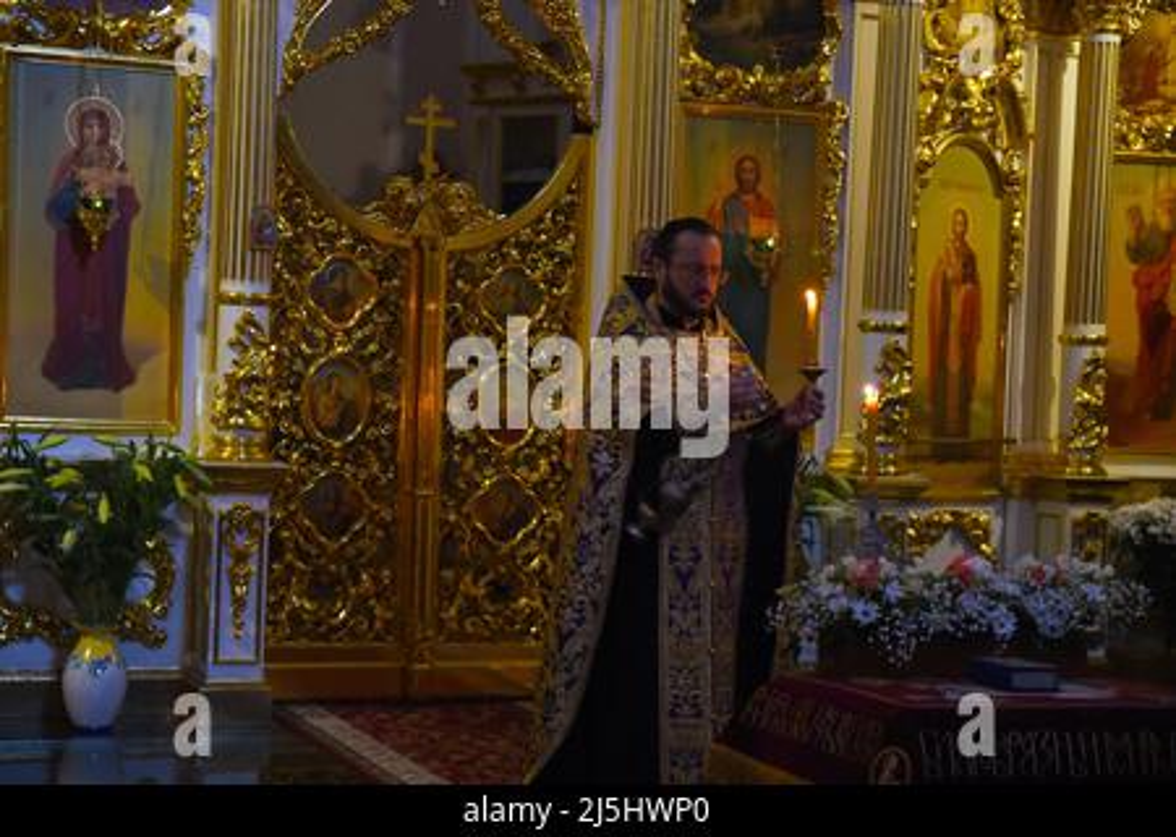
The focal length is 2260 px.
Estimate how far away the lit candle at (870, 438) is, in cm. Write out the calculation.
Endpoints: (870, 382), (870, 481)
Physical size ≈ 26.9 cm
Size in pixels = 481 - 382 = 99 px
Depth = focal length * physical size / size in pixels = 2260 * 26.9 / 99 = 614.1 cm
